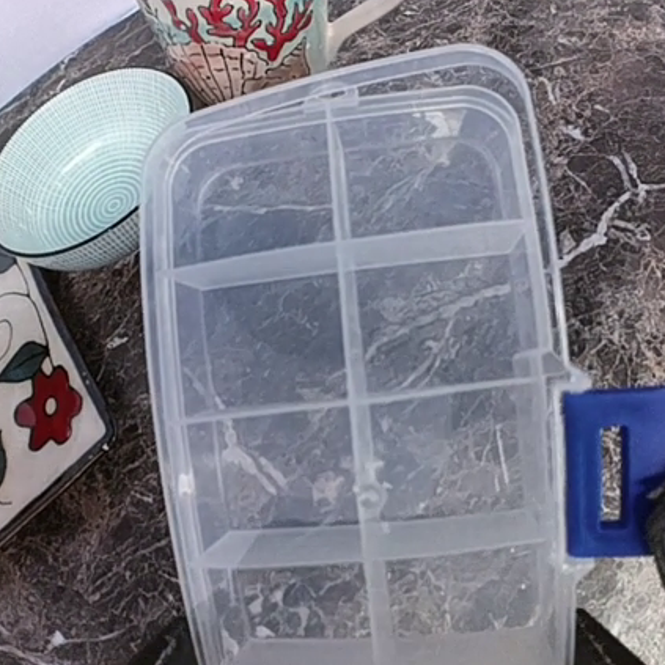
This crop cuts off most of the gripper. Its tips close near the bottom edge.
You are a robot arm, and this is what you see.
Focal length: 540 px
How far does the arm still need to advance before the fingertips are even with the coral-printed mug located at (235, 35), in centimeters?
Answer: 16.6 centimeters
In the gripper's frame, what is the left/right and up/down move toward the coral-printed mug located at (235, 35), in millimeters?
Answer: left: 59 millimeters, up: 132 millimeters
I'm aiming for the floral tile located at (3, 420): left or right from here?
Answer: left
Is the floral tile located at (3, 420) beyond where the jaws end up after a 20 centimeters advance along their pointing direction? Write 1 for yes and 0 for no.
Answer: 0
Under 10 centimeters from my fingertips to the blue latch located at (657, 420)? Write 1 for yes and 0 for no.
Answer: 1
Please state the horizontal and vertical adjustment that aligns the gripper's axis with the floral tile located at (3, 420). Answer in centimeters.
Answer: left: 17.9 centimeters, down: 2.8 centimeters
